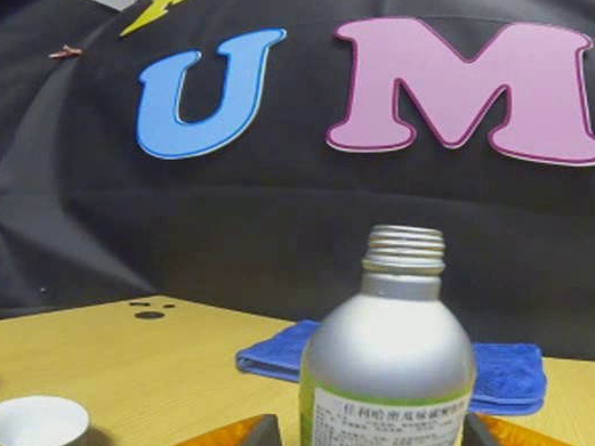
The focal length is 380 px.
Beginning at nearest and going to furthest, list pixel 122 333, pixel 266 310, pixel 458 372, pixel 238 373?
pixel 458 372
pixel 238 373
pixel 122 333
pixel 266 310

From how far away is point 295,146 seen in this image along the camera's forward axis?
53.2cm

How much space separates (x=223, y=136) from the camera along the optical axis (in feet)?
1.858

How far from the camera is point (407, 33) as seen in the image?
441mm

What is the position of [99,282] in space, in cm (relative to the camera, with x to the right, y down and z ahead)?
(-39.2, 10.7, 62.4)

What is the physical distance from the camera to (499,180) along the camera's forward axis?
0.406 m

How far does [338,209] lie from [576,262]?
1.115ft

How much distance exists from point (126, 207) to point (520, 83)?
64.7 centimetres

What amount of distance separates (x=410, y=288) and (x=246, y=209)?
47.6cm

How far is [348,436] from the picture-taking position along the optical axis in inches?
4.22

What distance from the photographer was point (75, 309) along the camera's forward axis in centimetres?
59.1

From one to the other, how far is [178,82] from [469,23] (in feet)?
1.569

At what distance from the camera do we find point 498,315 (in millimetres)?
420

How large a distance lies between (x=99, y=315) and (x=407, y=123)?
60.0cm

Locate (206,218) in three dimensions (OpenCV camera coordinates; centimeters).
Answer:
(-15.6, -1.3, 60.4)

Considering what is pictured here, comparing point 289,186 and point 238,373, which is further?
point 289,186

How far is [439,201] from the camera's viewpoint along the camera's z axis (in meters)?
0.447

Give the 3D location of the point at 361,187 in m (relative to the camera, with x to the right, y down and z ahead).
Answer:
(0.086, -0.057, 0.495)

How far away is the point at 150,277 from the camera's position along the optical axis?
0.633 meters

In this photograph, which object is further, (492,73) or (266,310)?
(266,310)

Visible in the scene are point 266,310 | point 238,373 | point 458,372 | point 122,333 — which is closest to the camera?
point 458,372

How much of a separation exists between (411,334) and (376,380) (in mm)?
22

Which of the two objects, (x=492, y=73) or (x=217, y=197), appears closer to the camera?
(x=492, y=73)
